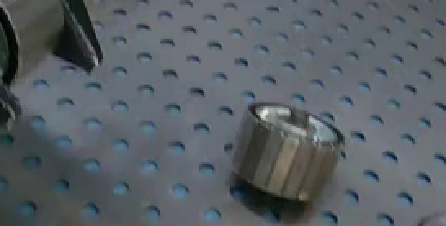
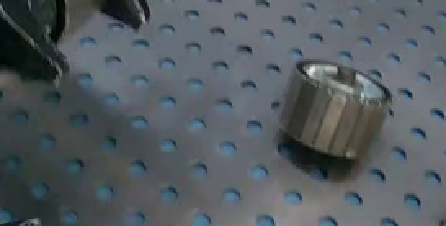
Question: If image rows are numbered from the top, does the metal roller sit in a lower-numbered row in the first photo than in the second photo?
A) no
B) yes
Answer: A

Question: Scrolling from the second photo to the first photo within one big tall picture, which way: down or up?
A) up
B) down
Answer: A

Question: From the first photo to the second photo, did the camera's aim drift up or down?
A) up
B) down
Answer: B

